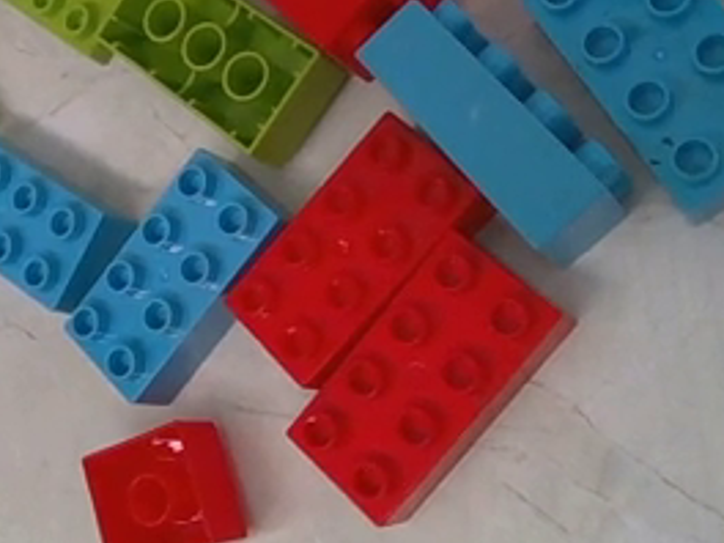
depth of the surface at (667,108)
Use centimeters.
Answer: roughly 23.9 cm
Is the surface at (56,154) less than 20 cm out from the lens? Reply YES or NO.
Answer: NO
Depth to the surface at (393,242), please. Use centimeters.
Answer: roughly 26.0 cm
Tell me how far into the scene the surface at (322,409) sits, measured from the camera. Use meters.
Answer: roughly 0.259 m
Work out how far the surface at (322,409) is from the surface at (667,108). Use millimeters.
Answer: roughly 101 mm
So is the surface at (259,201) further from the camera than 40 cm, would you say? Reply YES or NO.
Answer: NO
